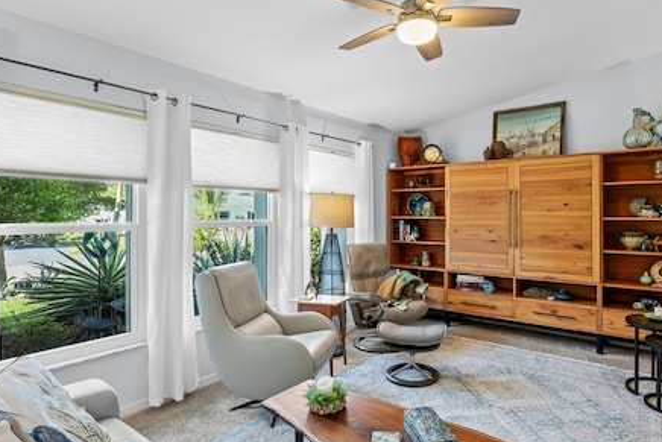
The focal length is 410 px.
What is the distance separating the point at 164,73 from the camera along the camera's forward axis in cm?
308

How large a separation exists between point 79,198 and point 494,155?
376 cm

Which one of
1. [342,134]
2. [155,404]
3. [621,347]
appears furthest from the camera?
[342,134]

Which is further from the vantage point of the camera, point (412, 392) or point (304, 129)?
point (304, 129)

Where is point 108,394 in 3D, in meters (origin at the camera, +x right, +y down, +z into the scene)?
(-0.96, 0.76, 1.95)

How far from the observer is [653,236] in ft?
11.7

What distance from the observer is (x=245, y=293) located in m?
3.06

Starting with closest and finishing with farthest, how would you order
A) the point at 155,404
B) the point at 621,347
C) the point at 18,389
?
the point at 18,389, the point at 155,404, the point at 621,347

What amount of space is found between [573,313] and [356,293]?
2.11 m

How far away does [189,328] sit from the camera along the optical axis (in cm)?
312

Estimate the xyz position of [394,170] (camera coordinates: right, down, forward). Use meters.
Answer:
(0.83, -0.65, 5.18)

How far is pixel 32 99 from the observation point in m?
2.52

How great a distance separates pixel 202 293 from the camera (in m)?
2.78

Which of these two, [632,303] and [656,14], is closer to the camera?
[656,14]

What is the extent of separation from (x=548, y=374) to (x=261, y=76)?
3.32 meters

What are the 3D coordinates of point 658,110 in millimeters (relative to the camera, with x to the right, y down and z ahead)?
(3127, -1060, 3546)

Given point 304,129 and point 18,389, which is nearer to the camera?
point 18,389

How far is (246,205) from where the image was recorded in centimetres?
380

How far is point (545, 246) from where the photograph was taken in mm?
3873

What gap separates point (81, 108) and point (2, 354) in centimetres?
149

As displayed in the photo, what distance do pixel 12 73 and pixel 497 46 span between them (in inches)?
124

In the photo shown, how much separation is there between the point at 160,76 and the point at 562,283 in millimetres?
4091

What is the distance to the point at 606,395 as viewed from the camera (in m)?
2.71
